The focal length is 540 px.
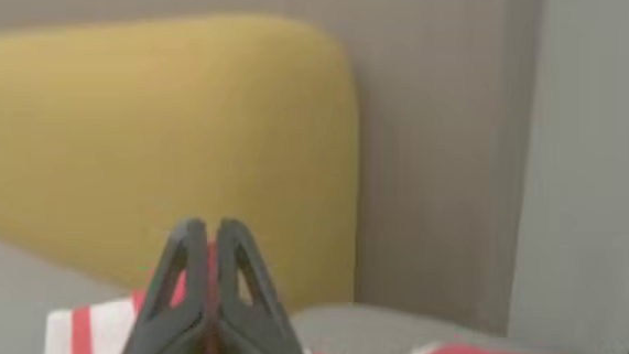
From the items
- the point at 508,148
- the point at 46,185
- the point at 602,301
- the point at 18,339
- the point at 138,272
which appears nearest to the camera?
the point at 18,339

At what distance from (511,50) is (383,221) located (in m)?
0.302

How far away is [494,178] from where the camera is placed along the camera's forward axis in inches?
32.56

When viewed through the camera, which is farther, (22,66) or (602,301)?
(602,301)

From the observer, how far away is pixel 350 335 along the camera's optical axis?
1.831ft

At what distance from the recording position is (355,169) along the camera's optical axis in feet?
2.750

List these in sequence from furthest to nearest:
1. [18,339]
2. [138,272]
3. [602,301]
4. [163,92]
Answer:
[602,301] > [138,272] > [163,92] > [18,339]

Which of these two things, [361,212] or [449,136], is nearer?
[449,136]

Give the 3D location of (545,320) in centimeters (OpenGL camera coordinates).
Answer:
(42.7, -27.0, -109.4)

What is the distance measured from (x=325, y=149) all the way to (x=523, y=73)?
0.352 m

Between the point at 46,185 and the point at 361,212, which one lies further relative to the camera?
the point at 361,212

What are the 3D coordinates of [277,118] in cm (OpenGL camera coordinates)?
(-4.5, 6.9, -64.4)

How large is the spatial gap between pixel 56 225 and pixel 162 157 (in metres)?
0.282

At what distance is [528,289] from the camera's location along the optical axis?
3.592 ft

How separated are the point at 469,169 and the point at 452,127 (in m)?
0.064

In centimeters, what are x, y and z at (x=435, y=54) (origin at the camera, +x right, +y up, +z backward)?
(16.3, 16.8, -79.2)

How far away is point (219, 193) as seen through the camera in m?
0.632

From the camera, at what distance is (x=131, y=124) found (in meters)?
0.670

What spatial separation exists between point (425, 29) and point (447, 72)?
67 mm

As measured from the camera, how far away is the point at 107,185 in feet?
2.337

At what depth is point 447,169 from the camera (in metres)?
0.823

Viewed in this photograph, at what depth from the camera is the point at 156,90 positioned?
64.9cm

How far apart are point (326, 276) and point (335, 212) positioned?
0.305ft
